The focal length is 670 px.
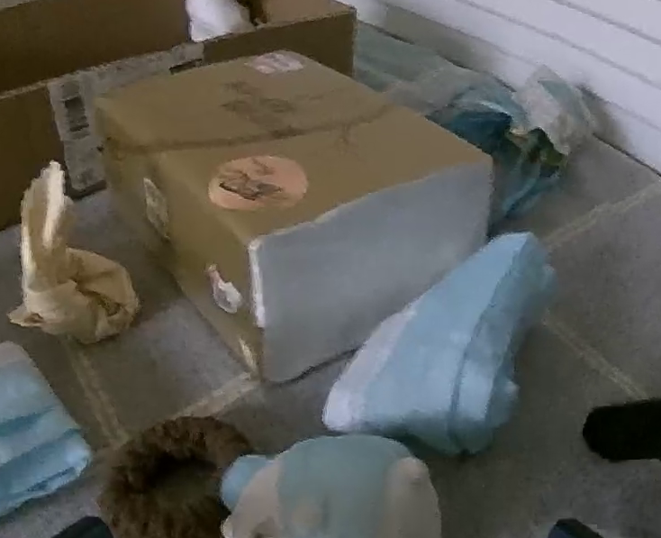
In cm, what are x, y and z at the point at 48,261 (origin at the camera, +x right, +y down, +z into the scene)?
(-9.0, -0.4, 20.2)

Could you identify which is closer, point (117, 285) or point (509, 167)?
point (117, 285)

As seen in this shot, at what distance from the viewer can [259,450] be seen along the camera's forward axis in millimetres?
195

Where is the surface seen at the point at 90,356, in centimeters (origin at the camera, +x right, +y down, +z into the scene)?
(-8.5, 2.9, 22.7)

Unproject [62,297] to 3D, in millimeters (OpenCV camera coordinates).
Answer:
(-90, 8, 213)

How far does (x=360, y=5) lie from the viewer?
553 mm

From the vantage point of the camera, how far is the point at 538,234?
286mm

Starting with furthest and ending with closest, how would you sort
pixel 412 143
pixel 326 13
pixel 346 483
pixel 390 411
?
pixel 326 13
pixel 412 143
pixel 390 411
pixel 346 483

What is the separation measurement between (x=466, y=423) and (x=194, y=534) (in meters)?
0.08

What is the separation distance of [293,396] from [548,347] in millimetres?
94

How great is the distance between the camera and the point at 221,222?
0.626ft

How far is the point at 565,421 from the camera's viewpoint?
205mm

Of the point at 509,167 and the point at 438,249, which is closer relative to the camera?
the point at 438,249

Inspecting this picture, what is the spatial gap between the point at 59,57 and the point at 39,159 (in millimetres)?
135

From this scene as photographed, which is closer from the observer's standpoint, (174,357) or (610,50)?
(174,357)

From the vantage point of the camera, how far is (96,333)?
0.747ft

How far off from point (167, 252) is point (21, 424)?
3.50 inches

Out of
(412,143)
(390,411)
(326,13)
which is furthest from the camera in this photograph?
(326,13)

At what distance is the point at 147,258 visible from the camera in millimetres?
268

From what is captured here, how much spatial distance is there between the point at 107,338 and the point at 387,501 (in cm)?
13.9

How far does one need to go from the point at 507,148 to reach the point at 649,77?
110 mm

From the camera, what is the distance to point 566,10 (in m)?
0.38

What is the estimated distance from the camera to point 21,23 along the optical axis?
0.36 m
